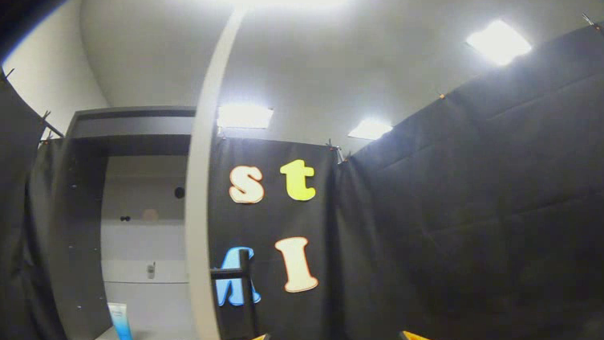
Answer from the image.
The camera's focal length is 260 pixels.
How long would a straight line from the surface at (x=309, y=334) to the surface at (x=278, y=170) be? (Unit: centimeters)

My estimate is 88.9 cm.

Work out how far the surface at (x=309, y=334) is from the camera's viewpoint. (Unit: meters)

Approximately 0.914 m.

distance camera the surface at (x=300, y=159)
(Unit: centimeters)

Looks like 137.9 cm.

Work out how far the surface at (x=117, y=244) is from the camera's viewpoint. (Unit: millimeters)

592 mm from the camera.

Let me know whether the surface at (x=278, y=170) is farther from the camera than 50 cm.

yes

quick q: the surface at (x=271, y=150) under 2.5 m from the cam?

yes

